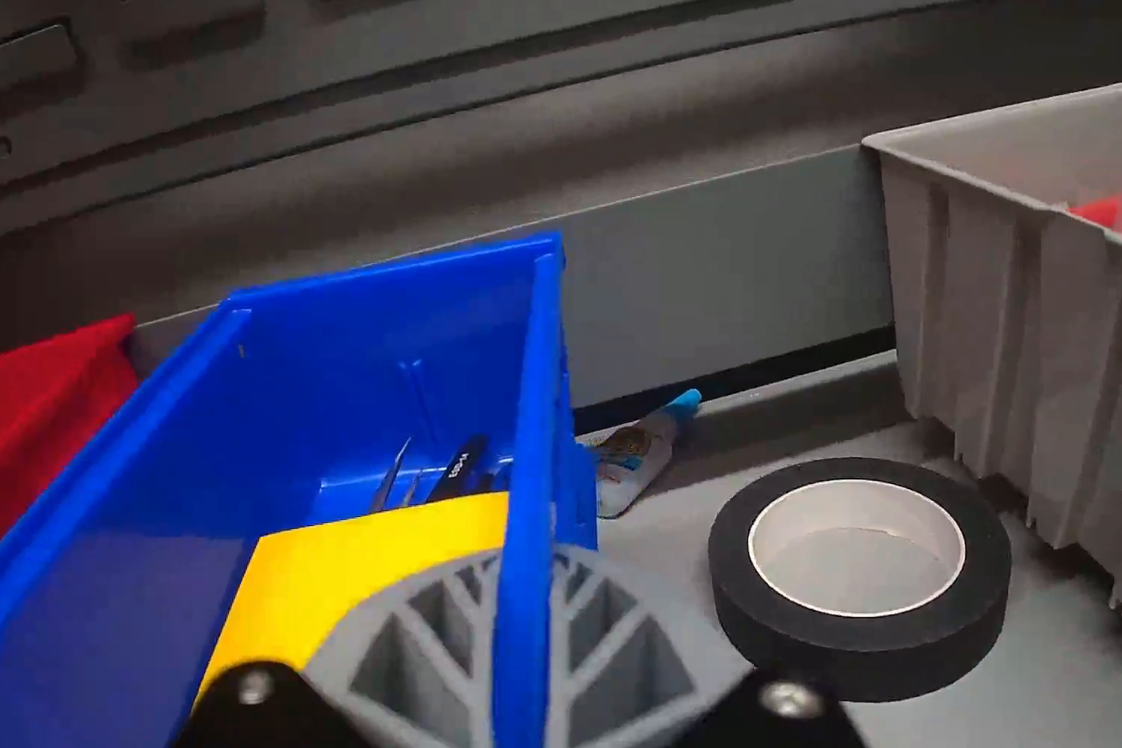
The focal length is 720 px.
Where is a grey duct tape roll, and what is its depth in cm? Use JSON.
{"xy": [862, 574], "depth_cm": 28.1}
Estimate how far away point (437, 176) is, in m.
0.304
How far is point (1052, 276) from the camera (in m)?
0.200
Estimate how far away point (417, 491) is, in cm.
23.4
